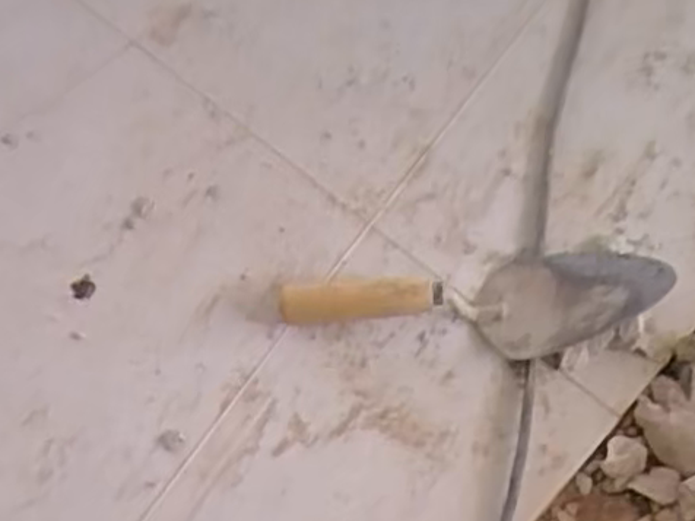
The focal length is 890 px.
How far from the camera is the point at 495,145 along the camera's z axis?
31.51 inches

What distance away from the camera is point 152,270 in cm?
78.4

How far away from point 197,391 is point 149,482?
0.076m

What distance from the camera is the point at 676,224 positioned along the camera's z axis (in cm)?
72.9

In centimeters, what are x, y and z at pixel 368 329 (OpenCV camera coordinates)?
(1.7, 5.5, 71.5)

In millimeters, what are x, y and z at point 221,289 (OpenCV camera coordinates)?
(-105, 24, 755)

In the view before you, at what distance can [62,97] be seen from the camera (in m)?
0.955

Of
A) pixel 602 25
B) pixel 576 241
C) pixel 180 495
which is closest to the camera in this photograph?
pixel 180 495

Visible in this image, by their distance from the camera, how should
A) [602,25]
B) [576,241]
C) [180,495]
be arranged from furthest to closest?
[602,25], [576,241], [180,495]

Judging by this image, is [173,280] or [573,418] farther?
[173,280]

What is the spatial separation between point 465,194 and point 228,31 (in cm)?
32.7

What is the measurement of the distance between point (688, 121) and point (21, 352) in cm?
60.8

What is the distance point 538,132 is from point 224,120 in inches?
11.75

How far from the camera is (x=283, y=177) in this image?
821 mm

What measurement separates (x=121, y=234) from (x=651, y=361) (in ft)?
1.524

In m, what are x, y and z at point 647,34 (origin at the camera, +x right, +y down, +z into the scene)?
(0.283, -0.214, 0.819)

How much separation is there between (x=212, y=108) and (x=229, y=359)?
274 mm

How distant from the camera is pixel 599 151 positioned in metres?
0.765

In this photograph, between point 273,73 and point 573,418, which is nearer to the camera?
point 573,418

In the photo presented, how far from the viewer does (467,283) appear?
72.4cm

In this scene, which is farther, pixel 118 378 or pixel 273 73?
pixel 273 73

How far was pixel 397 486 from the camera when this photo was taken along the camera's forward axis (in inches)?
25.44

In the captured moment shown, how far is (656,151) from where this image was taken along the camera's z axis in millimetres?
760
